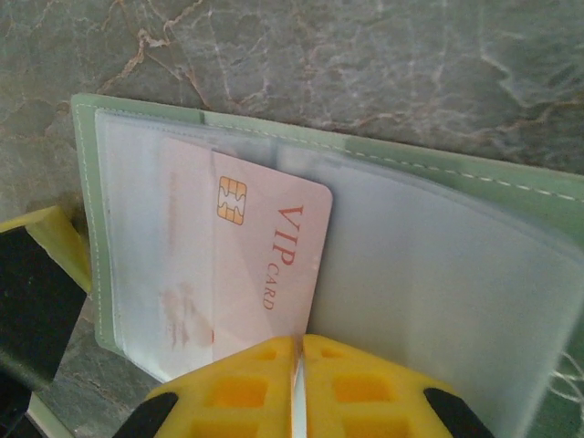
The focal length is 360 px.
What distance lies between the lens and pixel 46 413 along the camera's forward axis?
24.8 centimetres

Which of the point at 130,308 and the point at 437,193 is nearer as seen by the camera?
the point at 437,193

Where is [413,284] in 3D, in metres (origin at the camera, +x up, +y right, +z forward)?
(-0.015, 0.026, 0.079)

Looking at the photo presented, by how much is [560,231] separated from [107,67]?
0.452 feet

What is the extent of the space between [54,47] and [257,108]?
0.331ft

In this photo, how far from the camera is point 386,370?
0.070 metres

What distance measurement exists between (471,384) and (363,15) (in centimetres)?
8.2

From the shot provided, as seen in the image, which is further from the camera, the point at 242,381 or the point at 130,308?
the point at 130,308

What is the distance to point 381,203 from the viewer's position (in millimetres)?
78

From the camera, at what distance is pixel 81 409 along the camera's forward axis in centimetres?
21.2

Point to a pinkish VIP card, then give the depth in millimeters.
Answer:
[265,265], 98 millimeters

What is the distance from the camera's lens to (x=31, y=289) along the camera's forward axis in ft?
0.401

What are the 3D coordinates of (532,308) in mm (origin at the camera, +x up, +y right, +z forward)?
(-18, 45, 68)

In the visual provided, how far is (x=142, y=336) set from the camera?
139 mm

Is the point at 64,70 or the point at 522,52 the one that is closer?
the point at 522,52

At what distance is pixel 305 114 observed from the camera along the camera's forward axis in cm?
8.6

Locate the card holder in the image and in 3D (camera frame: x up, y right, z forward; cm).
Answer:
(511, 196), at (0.4, 4.0, 6.6)

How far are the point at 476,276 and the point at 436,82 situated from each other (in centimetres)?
3.9

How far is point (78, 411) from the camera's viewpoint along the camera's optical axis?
0.711 ft
